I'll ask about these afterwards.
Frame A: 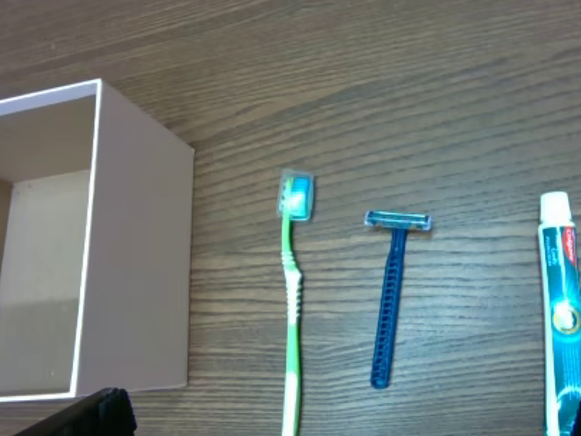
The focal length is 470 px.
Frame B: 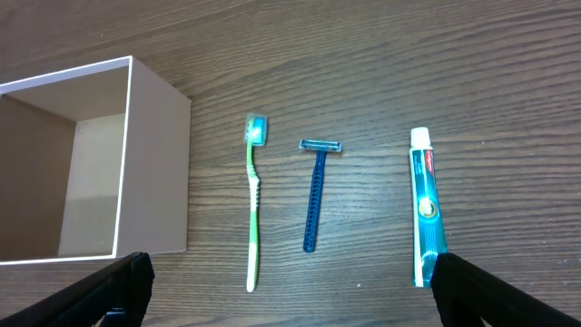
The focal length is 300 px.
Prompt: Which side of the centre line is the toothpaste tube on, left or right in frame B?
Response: Right.

